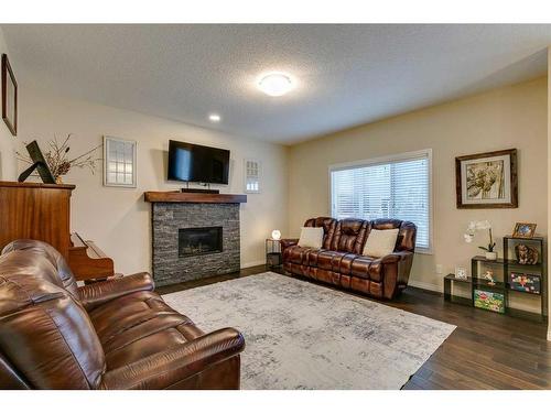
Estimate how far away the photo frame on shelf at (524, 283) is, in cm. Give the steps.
Edges: (508, 281), (541, 285)
Actual size: about 33.7 cm
Size in pixels = sqrt((541 - 508)^2 + (285 - 281)^2) = 33 px
Focal length: about 270 px
Distance = focal length * actual size / size in pixels = 270 * 33.7 / 33 = 275.7 cm
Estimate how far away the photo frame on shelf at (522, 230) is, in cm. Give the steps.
Edges: (513, 229), (535, 230)
Actual size: about 23.5 cm
Size in pixels = sqrt((535 - 513)^2 + (230 - 229)^2) = 22 px
Distance = focal length * actual size / size in pixels = 270 * 23.5 / 22 = 288.4 cm
